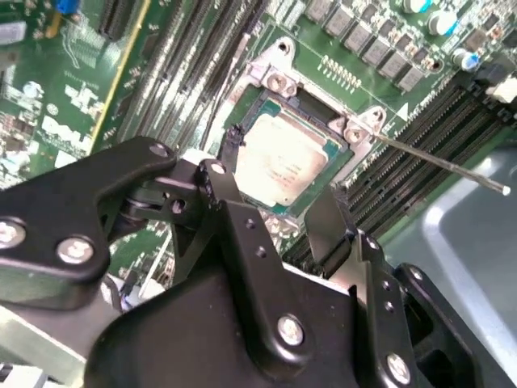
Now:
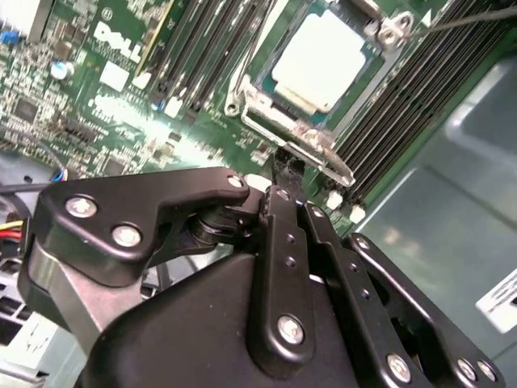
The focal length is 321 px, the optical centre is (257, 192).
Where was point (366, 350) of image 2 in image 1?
on the gripper
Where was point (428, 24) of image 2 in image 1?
[405, 118]
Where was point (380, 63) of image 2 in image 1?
[348, 157]
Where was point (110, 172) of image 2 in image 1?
hidden
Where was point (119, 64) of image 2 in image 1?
[71, 153]
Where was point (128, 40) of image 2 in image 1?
[76, 133]
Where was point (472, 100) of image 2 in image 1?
[456, 193]
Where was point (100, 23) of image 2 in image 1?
[46, 117]
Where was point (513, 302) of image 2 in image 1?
out of view
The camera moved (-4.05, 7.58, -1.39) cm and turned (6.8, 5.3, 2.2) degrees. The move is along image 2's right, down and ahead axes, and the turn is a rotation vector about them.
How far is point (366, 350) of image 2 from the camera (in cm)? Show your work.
Same point in image 1: it moves with the camera, so can't triangulate
Depth ≈ 6.9 cm
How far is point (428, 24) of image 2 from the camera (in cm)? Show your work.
Same point in image 1: (405, 118)
Lens distortion: small
Corrected for the turn = (405, 118) rotated by (-6.8, -5.3, -2.2) degrees = (366, 154)
Parallax in y = 154 − 24 = 130 px
Pixels from centre = 154 − 192 = -38 px
Depth = (focal length × move down − pixels from centre × move ahead) ÷ parallax = (321 × 7.58 − (-38) × (-1.39)) ÷ 130 = (2433.18 − 52.82) ÷ 130 = 2380.36 ÷ 130 = 18.3 cm
